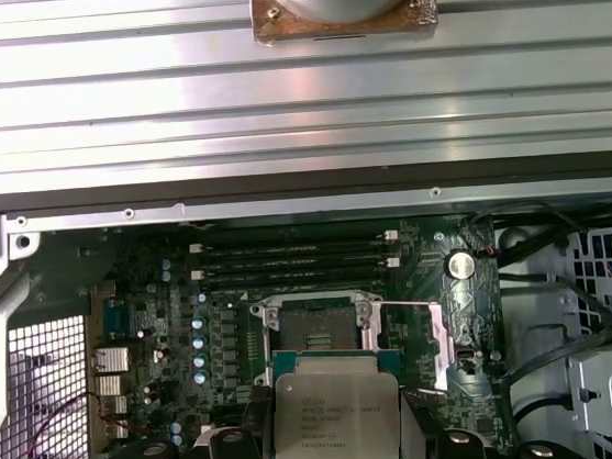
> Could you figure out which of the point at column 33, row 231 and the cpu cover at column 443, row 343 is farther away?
cpu cover at column 443, row 343
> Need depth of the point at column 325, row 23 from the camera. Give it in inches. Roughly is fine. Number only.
14
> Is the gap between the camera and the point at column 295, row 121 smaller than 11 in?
No.
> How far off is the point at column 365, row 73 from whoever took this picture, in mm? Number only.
372
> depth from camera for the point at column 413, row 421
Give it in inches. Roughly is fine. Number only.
5
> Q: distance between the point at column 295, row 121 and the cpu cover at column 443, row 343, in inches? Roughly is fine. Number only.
8
